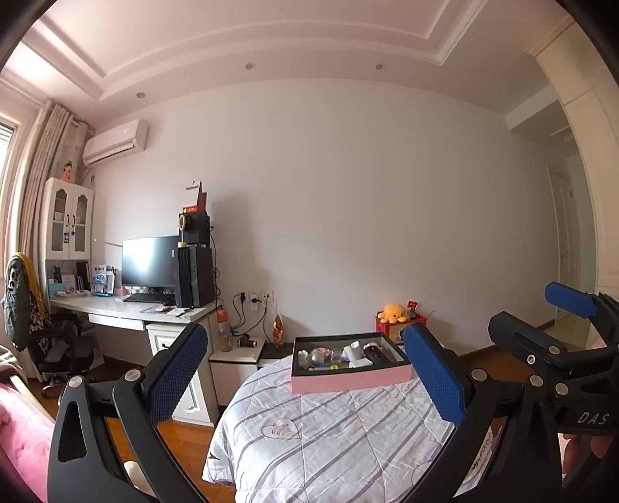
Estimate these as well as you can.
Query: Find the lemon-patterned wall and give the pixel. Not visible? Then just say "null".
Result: null
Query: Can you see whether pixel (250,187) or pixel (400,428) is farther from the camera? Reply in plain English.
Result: From the camera's viewpoint, the farther of pixel (250,187) and pixel (400,428) is pixel (250,187).
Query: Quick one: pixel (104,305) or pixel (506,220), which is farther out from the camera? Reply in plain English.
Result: Of the pair pixel (506,220) and pixel (104,305), the one farther out is pixel (506,220).
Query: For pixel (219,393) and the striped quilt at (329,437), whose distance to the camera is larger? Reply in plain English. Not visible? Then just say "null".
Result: Of the two, pixel (219,393) and the striped quilt at (329,437), the farther is pixel (219,393).
